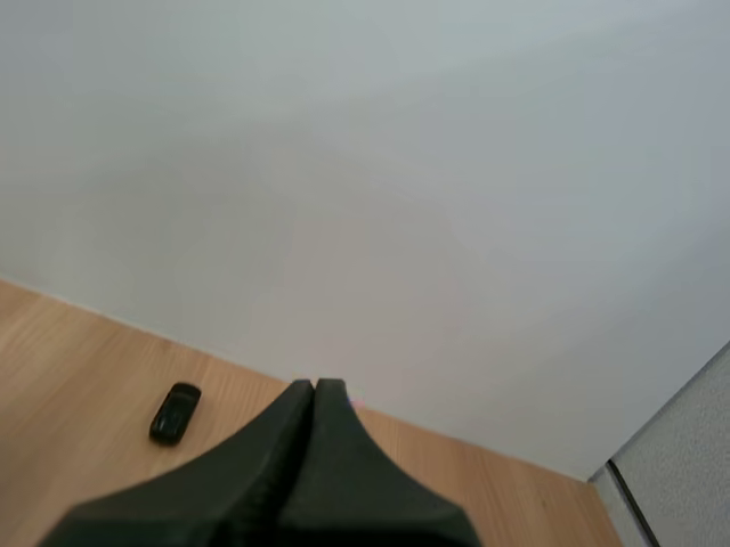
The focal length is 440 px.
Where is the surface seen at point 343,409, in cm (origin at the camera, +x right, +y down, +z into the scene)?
(-0.5, 2.9, 9.8)

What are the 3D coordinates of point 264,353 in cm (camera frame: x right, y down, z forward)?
(-11.1, 8.1, 47.5)

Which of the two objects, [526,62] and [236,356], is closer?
[526,62]

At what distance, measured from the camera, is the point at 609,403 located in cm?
49.1

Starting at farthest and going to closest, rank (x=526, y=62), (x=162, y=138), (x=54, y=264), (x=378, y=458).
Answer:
(x=54, y=264) → (x=162, y=138) → (x=526, y=62) → (x=378, y=458)

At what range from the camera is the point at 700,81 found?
332 mm

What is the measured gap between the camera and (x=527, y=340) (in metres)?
0.453

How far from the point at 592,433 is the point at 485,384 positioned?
15.3 centimetres

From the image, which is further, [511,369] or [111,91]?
[511,369]

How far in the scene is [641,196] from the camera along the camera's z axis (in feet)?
1.231

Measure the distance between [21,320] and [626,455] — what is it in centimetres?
67.1

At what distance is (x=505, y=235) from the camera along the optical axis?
39.7cm

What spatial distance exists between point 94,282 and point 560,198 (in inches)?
17.78

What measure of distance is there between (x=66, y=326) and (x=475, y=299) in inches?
15.81

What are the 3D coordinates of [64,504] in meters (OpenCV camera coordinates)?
(-0.212, 0.159, 0.307)

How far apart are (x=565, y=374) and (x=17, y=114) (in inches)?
22.33

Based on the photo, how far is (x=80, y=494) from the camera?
1.034ft

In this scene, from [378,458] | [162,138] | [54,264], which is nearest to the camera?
[378,458]

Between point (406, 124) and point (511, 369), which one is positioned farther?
point (511, 369)

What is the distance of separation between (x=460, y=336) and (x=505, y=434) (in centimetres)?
15.7

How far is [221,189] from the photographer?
0.388 metres

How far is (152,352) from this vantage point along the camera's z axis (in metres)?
0.447

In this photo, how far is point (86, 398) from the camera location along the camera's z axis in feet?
1.240
